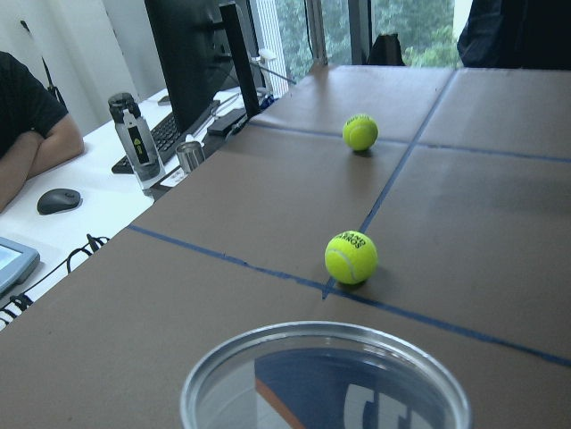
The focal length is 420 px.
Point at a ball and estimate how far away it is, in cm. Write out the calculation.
Pixel: (351, 256)
Endpoints: (351, 231), (351, 284)
Span in the image = 284 - 231 = 53 px
Actual span ≈ 6.9 cm
Depth = focal length · actual span / span in the image = 420 · 6.9 / 53 = 54.7 cm
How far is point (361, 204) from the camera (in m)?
0.687
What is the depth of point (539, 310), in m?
0.473
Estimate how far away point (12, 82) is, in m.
1.133
